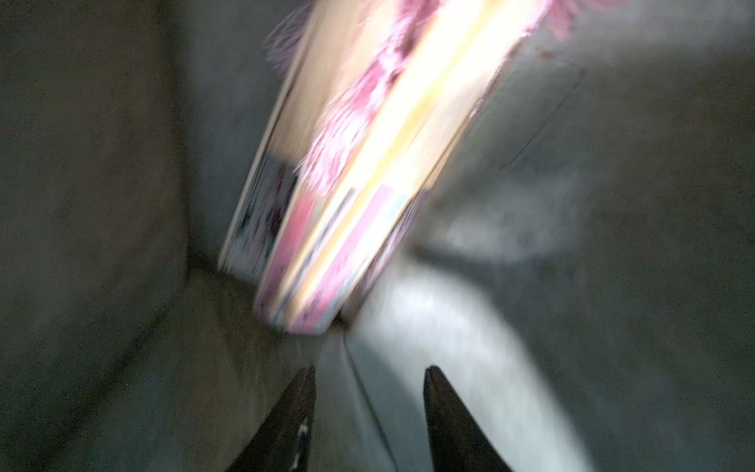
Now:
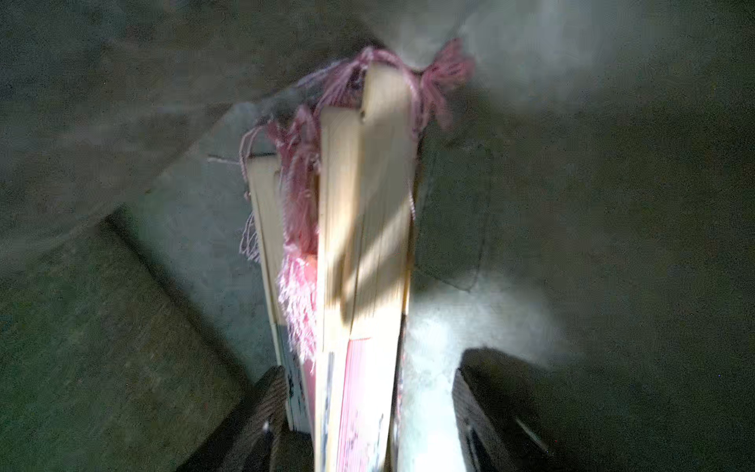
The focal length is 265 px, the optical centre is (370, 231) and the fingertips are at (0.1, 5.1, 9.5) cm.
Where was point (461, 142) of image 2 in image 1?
[556, 56]
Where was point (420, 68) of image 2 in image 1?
out of view
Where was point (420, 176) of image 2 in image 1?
[504, 70]
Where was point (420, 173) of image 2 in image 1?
[506, 68]
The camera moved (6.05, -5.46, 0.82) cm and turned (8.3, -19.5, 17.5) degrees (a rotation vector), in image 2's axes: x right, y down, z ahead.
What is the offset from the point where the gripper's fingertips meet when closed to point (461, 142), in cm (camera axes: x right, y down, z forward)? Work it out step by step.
Same point in image 1: (556, 56)
Lens distortion: small
Corrected for the turn = (556, 56) rotated by (-8.3, 19.5, -17.5) degrees = (621, -7)
Parallax in x = 621 − 461 = 160 px
Pixels from centre = 621 − 370 = 251 px
Depth = (focal length × move right − pixels from centre × move ahead) ÷ parallax = (265 × 6.05 − 251 × 0.82) ÷ 160 = (1603.25 − 205.82) ÷ 160 = 1397.43 ÷ 160 = 8.7 cm
Right of the camera ≈ 3.0 cm
Down from the camera ≈ -2.7 cm
From the fingertips = (right, down, depth) − fingertips = (3.0, -2.7, 8.7) − (0.1, 5.1, 9.5) = (2.9, -7.8, -0.8) cm
Would closing now pinch that exact spot? no
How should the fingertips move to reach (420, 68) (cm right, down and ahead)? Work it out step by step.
Same point in image 1: out of view, so can't triangulate
Depth ≈ 7.7 cm
Right of the camera ≈ 1.5 cm
Down from the camera ≈ -4.4 cm
From the fingertips = (right, down, depth) − fingertips = (1.5, -4.4, 7.7) − (0.1, 5.1, 9.5) = (1.4, -9.5, -1.8) cm
Would closing now pinch that exact spot? no
